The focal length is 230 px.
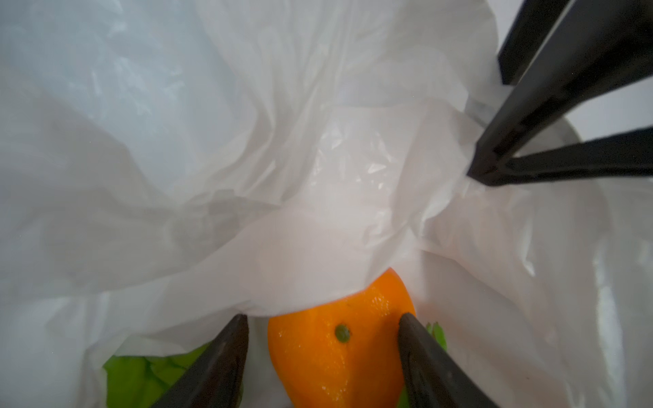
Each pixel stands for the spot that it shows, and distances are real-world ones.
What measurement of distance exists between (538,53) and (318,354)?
11.3 cm

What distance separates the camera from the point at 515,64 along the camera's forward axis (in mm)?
82

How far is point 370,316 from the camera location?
0.320ft

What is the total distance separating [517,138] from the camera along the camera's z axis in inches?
2.72

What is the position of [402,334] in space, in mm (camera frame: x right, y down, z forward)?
(31, 50, 90)

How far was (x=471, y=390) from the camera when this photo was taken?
0.059 metres

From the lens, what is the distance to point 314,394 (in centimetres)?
8.6

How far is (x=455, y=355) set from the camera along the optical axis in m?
0.123

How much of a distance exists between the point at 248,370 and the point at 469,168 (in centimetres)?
14.2

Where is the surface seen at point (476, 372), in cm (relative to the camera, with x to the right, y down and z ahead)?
(8.0, 8.5, 11.9)

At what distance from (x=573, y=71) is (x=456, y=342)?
0.125 meters

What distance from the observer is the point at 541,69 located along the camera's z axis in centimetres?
5.5

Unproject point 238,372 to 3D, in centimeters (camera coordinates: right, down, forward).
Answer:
(-3.2, 6.1, 8.6)

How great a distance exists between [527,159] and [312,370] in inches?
4.24

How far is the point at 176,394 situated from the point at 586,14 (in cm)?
12.3

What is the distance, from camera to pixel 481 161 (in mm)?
84

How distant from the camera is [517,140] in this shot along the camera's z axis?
0.069 metres

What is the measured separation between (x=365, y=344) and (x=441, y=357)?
32 millimetres
